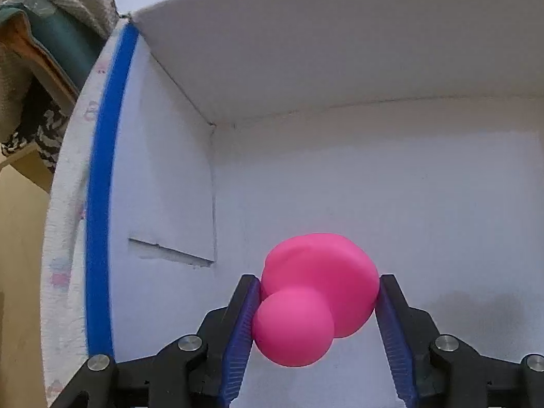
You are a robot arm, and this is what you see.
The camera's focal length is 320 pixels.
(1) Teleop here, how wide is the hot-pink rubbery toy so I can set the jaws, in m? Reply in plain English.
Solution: Approximately 0.041 m.
